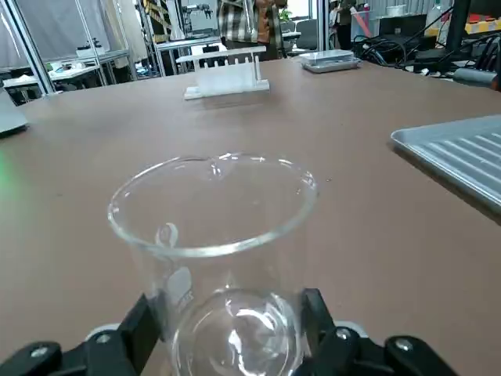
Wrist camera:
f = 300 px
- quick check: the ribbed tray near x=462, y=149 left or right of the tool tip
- right
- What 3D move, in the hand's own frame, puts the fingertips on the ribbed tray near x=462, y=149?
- right by 24.4 cm; up by 7.8 cm; forward by 19.3 cm
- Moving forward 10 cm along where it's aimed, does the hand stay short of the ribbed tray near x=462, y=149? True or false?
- true
